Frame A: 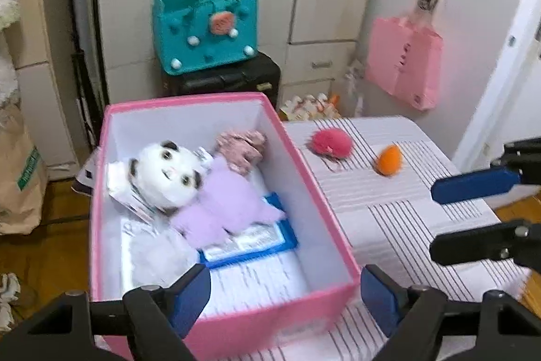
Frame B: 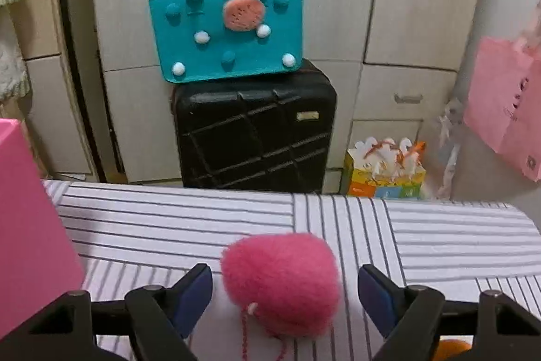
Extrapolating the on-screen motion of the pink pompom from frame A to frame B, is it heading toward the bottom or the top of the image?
the bottom

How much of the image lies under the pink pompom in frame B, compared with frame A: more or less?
less

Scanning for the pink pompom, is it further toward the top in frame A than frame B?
yes

